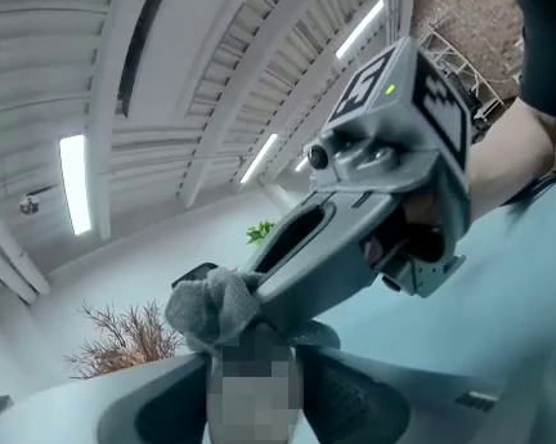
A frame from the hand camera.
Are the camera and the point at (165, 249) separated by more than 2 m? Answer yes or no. yes
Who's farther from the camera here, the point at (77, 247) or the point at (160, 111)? point at (77, 247)
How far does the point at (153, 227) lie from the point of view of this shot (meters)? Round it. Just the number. 3.4
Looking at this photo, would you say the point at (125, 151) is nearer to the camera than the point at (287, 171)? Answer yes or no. yes
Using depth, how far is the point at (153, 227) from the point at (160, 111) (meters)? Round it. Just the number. 2.3
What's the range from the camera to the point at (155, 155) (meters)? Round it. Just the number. 2.8
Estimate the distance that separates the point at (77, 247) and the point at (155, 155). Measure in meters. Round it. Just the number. 2.1
